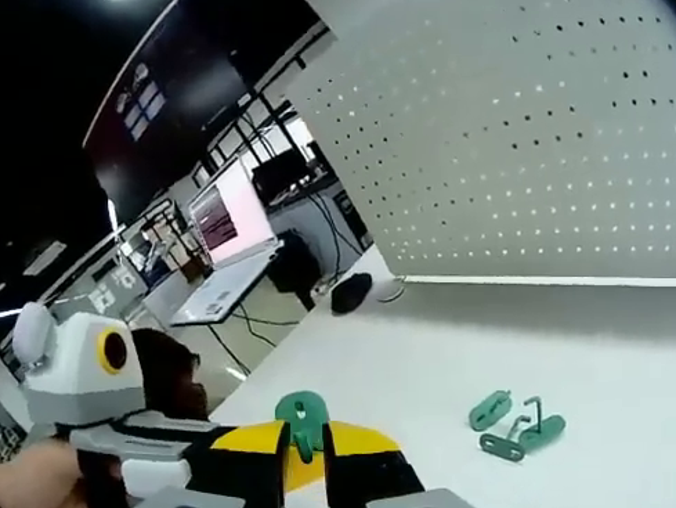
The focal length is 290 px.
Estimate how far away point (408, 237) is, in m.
0.416
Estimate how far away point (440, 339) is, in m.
0.333
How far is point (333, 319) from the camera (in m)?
0.521
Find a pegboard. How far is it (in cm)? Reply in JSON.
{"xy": [520, 118], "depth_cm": 19.0}
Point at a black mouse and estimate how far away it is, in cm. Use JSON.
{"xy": [350, 291], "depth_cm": 54.2}
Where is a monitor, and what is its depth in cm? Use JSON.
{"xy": [227, 213], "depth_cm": 76.4}
